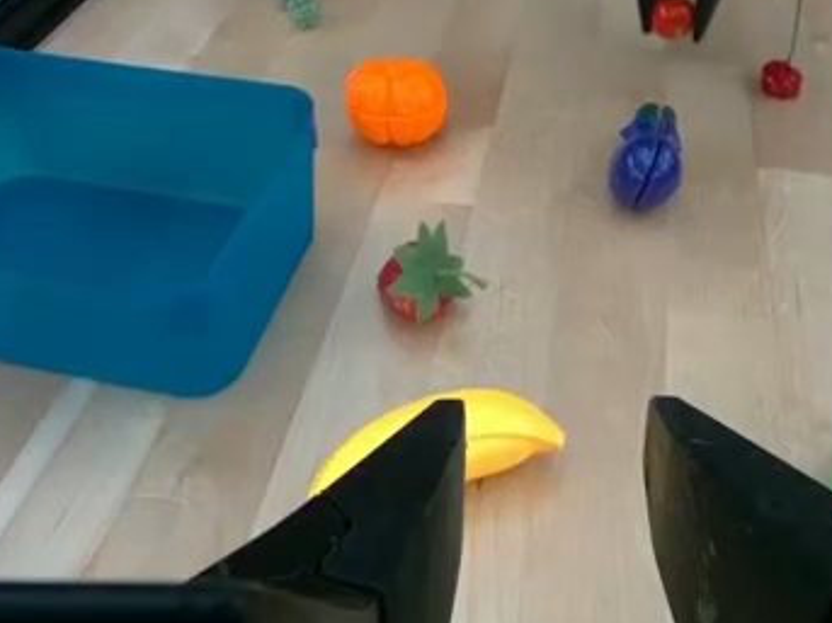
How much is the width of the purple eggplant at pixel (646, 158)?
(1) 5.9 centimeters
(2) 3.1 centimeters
(2)
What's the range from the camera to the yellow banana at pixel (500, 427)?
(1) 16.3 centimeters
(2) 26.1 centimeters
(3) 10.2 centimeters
(2)
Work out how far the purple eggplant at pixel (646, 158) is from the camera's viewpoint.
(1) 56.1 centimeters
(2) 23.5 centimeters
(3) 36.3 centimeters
(3)
